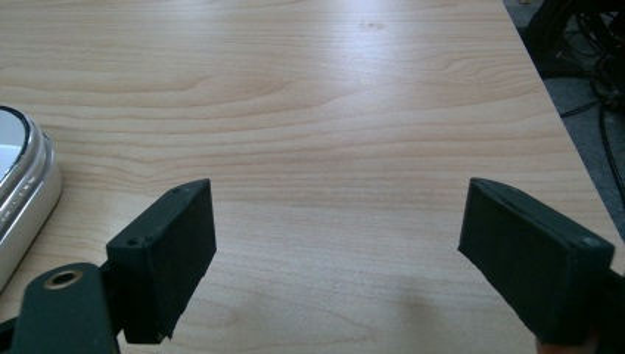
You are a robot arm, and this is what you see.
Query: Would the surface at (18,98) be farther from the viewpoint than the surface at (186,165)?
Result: Yep.
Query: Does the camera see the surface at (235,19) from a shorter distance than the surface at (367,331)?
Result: Nope.
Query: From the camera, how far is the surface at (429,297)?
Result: 11.9 cm.
